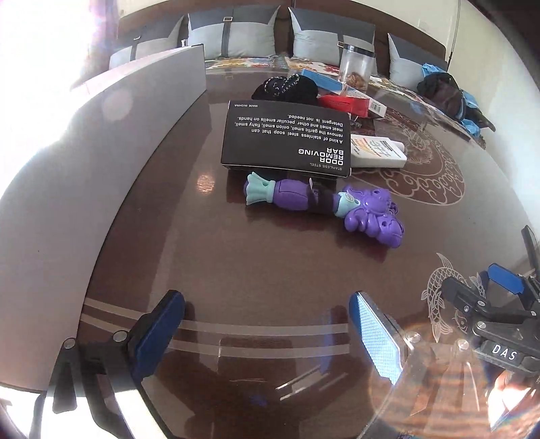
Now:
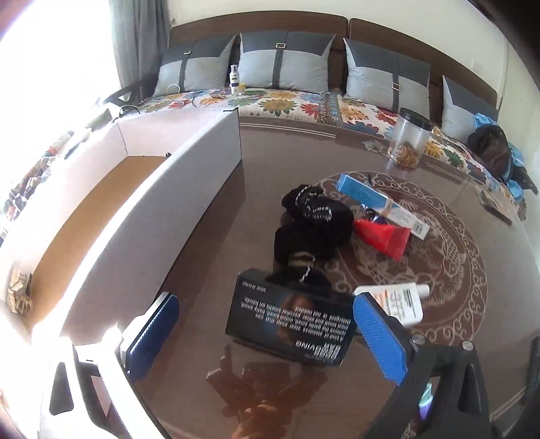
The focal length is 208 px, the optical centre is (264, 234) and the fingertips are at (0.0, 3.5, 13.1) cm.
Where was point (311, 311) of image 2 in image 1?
[304, 118]
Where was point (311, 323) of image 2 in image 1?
[307, 128]
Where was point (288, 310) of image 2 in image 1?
[282, 119]
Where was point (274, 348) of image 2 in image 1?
[278, 165]
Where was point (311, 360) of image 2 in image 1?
[319, 170]
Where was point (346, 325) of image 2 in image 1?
[340, 127]
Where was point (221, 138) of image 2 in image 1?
[192, 62]
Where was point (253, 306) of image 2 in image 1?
[248, 122]
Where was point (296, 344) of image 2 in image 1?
[299, 152]
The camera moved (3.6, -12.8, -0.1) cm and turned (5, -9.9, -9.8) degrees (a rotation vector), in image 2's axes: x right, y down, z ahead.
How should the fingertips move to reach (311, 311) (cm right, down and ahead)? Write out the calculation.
In image 1: (304, 118)
Lens distortion: too large to triangulate
Depth ≈ 14.3 cm
Right of the camera ≈ 3.4 cm
Down from the camera ≈ 5.7 cm
From the fingertips = (right, down, depth) - fingertips = (3.4, 5.7, 14.3) - (0.0, 3.5, 13.1) = (3.4, 2.2, 1.2) cm
Would the fingertips close on that exact spot? no
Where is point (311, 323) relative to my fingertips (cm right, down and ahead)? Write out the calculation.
In image 1: (307, 128)
Lens distortion: too large to triangulate
Depth ≈ 14.3 cm
Right of the camera ≈ 3.5 cm
Down from the camera ≈ 6.7 cm
From the fingertips = (right, down, depth) - fingertips = (3.5, 6.7, 14.3) - (0.0, 3.5, 13.1) = (3.5, 3.2, 1.2) cm
Would the fingertips close on that exact spot? no
